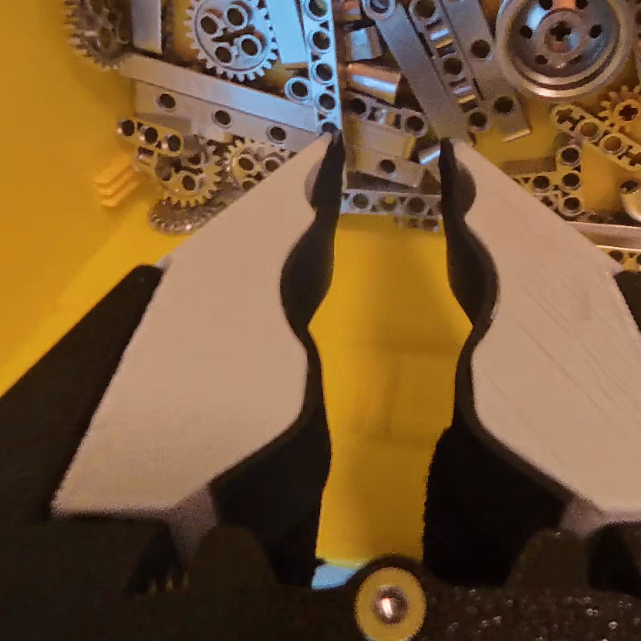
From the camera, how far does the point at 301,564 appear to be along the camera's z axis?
13.6 cm

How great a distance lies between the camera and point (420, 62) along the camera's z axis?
0.15 meters

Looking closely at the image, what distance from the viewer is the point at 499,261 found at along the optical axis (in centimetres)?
9.5

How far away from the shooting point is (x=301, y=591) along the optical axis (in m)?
0.06

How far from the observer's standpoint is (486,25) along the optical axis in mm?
134

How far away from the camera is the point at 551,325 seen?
0.08 m

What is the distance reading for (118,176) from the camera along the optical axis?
0.18 meters
